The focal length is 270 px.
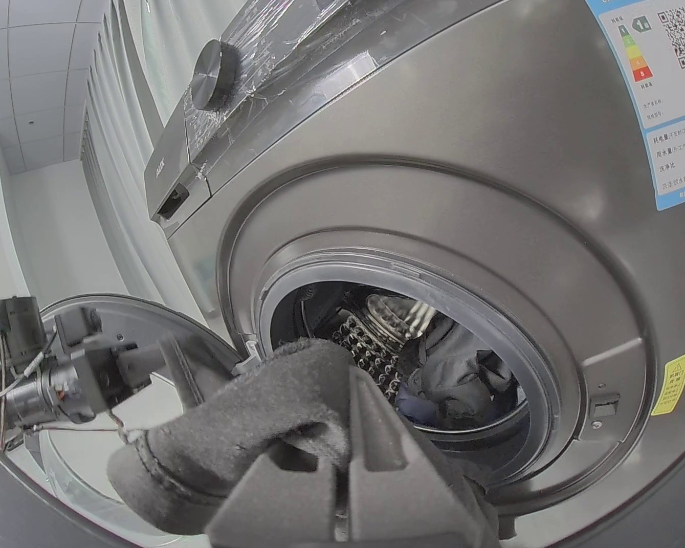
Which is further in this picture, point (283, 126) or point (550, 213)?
point (283, 126)

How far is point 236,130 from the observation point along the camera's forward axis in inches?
7.19

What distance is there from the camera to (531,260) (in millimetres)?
127

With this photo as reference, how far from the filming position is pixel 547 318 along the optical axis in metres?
0.139

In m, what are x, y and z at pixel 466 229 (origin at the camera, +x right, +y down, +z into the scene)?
(0.070, -0.023, 0.141)

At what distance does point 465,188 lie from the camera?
0.419ft

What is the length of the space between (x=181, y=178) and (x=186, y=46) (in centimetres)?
116.6

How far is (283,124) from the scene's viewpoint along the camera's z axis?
0.160 m

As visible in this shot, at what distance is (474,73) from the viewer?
0.093 meters

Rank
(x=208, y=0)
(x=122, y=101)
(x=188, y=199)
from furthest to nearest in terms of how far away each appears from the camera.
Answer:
(x=122, y=101)
(x=208, y=0)
(x=188, y=199)

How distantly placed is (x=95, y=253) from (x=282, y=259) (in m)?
4.300

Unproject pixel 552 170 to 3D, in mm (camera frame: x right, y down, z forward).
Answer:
(98, -44, 97)

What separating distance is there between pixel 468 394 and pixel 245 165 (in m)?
0.382

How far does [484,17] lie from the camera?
7.6 cm

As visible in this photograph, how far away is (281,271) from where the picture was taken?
24.1 cm

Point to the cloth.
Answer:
(254, 424)

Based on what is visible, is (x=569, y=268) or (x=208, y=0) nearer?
(x=569, y=268)

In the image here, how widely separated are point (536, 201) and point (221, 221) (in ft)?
0.869
